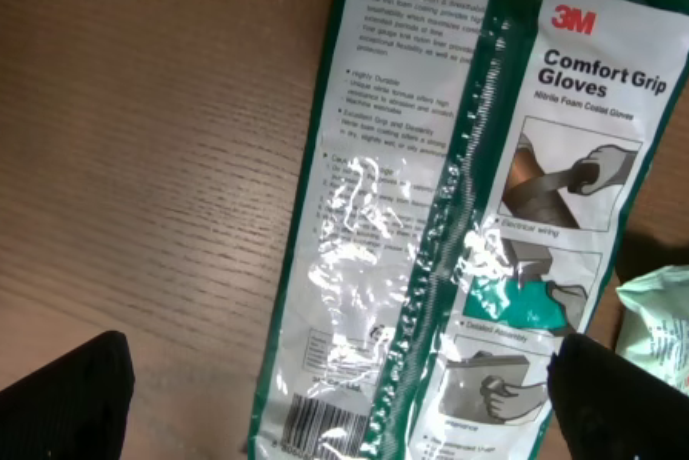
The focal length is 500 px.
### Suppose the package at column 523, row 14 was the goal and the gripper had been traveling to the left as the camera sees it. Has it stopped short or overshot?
overshot

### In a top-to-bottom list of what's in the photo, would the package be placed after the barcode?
no

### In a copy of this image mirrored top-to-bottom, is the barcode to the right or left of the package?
left

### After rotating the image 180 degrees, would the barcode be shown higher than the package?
yes

